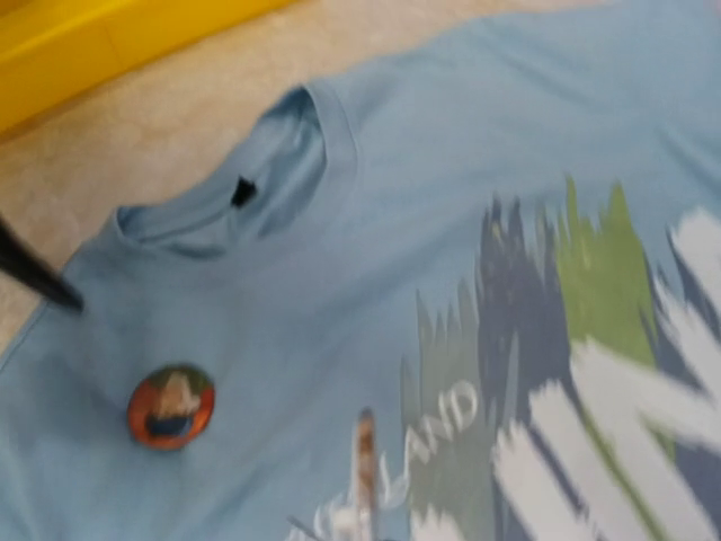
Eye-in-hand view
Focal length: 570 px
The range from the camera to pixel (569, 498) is 22.0 cm.
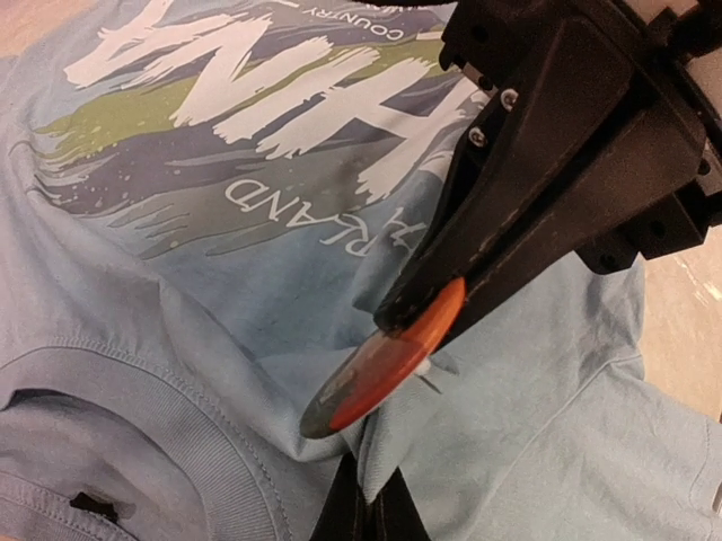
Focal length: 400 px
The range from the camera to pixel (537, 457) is 13.4 cm.
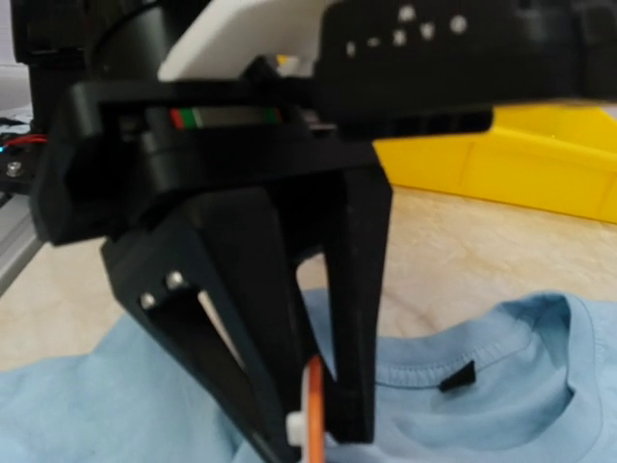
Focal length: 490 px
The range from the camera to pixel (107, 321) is 22.1 cm.
